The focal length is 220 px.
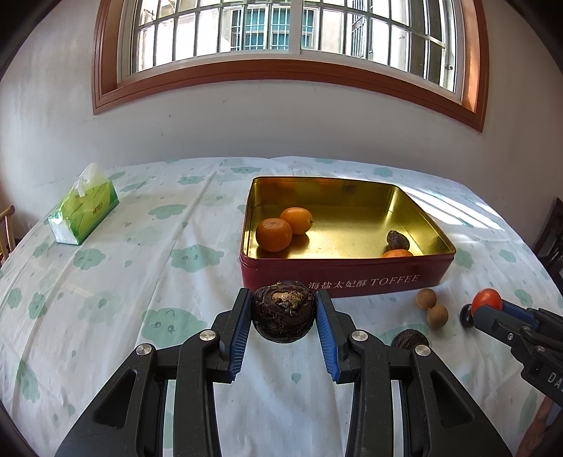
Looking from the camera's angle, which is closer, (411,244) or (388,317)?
(388,317)

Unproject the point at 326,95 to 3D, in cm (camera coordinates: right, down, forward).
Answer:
(12.8, -42.2, 53.0)

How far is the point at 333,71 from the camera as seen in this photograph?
474mm

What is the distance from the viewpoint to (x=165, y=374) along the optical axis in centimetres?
6.4

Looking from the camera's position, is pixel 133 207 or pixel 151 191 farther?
pixel 151 191

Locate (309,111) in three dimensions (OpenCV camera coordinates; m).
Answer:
(0.078, -0.378, 0.562)

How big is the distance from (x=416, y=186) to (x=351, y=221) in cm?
30.4

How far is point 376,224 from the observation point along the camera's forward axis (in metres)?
0.308

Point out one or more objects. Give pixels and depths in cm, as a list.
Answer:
- dark wrinkled fruit (283, 310): 10.7 cm

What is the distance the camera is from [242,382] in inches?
5.26

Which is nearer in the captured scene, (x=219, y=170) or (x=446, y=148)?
(x=219, y=170)

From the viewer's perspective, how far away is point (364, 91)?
0.513 meters

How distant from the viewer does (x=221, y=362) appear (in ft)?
0.224

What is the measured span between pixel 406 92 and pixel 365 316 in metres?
0.690

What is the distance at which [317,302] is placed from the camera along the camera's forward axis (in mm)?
113

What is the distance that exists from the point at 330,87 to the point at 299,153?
0.777 ft

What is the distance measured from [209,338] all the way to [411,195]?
471 millimetres

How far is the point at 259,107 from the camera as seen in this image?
556 millimetres
